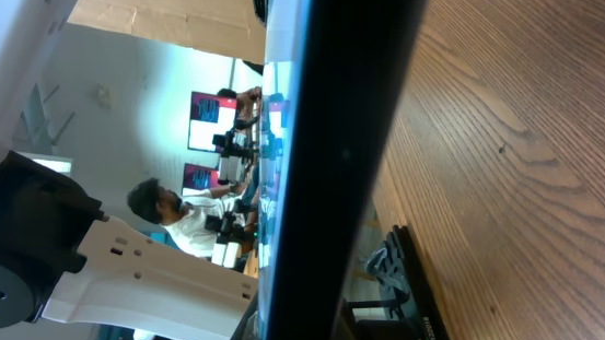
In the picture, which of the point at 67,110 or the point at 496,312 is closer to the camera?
the point at 496,312

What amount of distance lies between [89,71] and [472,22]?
471.7cm

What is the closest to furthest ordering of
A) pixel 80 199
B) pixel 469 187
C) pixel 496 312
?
pixel 80 199
pixel 496 312
pixel 469 187

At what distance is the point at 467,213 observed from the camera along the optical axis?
0.370 m

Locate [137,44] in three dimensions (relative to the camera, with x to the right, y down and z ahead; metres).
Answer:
(-1.889, -1.440, 4.020)

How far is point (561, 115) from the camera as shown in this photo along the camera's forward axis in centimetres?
27.8

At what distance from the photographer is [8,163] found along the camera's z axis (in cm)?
23.3

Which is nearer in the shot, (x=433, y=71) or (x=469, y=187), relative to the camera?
(x=469, y=187)

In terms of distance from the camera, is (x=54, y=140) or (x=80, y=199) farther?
(x=54, y=140)

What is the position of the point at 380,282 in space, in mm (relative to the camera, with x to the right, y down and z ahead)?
(102, 148, 467)

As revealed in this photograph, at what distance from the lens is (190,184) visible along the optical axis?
3817mm

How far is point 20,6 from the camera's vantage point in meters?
0.137

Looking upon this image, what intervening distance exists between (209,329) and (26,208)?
0.153 meters

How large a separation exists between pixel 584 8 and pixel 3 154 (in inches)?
16.60

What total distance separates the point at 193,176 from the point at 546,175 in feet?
12.397

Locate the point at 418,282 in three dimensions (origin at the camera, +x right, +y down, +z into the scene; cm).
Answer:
(13.6, 13.2, 41.6)

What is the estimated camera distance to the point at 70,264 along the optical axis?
0.232 meters

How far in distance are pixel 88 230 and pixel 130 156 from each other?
15.073ft

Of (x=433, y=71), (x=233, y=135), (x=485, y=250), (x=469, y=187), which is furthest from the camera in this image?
(x=233, y=135)

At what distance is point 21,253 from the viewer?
21.4 cm

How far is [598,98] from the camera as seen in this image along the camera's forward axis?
25.2 cm

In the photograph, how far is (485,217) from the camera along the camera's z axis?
0.345 meters

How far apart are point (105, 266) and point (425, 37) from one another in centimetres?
47.6
